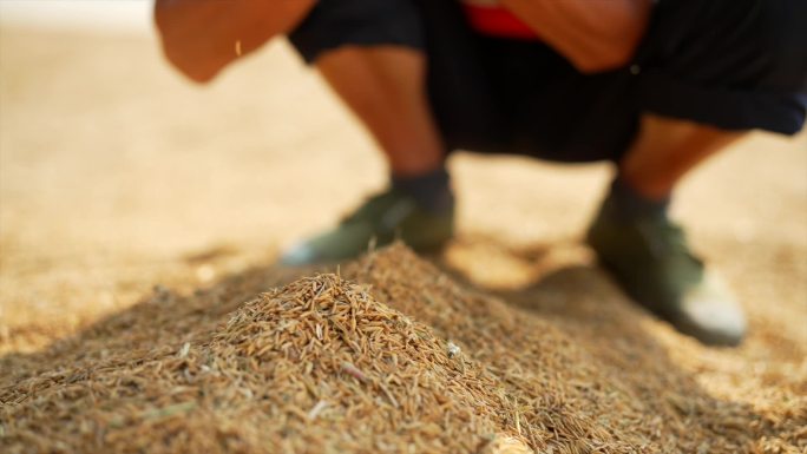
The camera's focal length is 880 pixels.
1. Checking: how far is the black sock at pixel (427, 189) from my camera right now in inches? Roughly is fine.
47 inches
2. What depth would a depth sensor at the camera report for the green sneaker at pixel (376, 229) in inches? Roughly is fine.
47 inches
